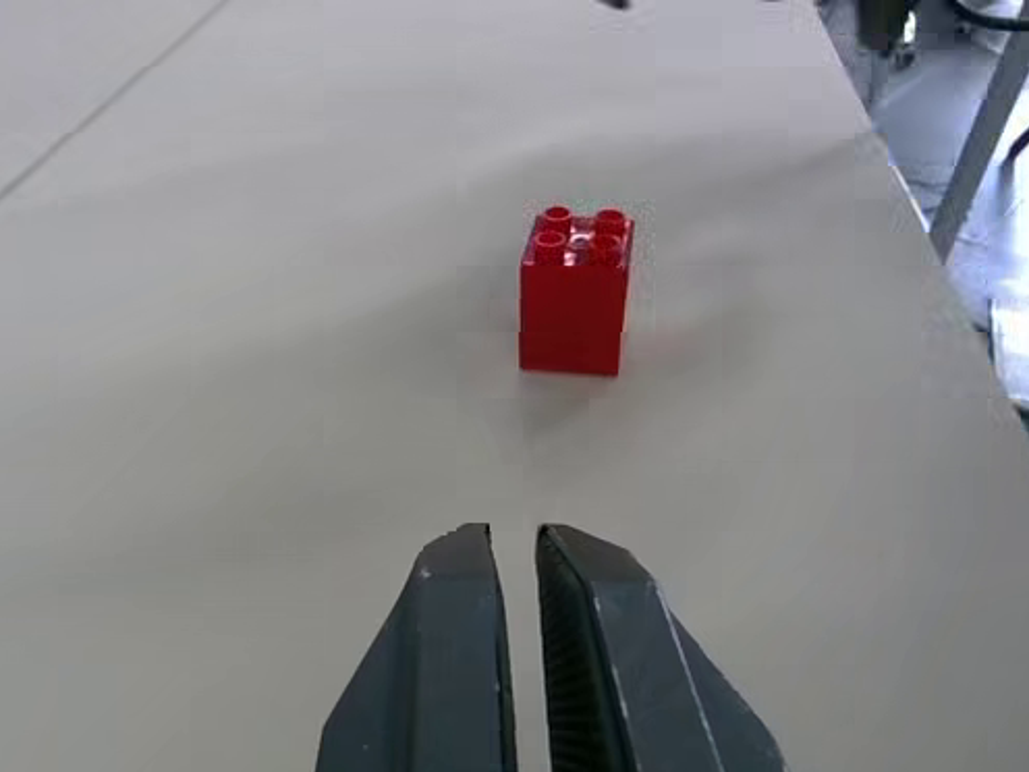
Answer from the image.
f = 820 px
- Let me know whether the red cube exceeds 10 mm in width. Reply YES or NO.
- YES
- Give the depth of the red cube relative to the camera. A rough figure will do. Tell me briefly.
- Depth: 244 mm.
